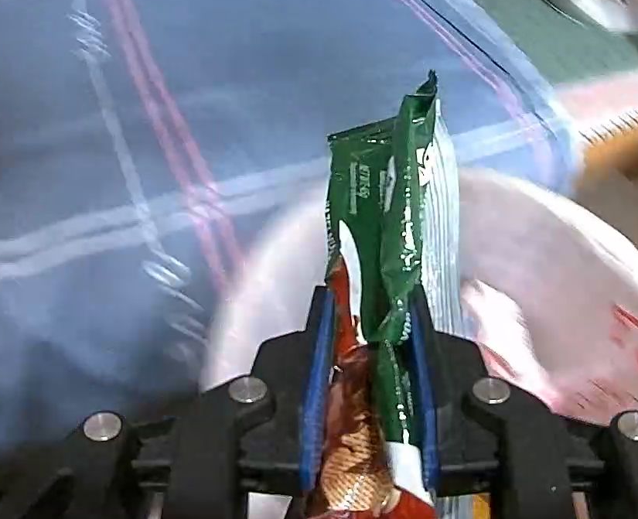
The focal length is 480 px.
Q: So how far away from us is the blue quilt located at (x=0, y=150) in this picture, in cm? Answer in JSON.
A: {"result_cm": 24.7}
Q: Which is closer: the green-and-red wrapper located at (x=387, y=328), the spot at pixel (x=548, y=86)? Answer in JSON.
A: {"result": "green-and-red wrapper located at (x=387, y=328)"}
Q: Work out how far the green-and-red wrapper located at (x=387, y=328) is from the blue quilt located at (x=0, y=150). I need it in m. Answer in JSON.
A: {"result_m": 0.274}
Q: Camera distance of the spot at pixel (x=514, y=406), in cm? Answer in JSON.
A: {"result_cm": 7.4}
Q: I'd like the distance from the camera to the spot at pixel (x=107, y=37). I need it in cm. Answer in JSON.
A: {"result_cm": 32.7}
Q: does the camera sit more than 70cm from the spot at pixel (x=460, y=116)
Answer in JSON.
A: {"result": false}
